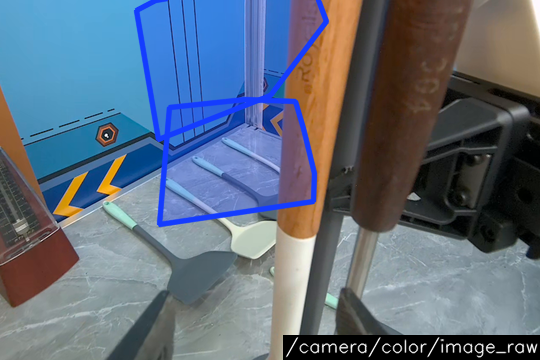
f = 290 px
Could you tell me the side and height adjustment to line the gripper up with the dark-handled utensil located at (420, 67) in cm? right by 4.1 centimeters, up by 7.1 centimeters
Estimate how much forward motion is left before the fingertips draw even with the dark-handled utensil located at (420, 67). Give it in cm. approx. 1.0 centimeters
